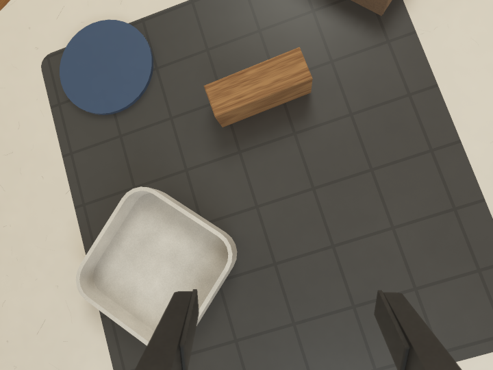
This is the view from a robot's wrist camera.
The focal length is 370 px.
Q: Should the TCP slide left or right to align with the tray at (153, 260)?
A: left
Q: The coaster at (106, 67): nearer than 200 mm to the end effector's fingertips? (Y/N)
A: N
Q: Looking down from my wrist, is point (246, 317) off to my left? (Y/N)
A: Y
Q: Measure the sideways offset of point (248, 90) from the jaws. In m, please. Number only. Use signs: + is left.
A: 0.016
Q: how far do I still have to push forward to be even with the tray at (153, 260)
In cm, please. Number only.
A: 15.9
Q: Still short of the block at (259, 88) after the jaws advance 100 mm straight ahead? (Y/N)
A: Y
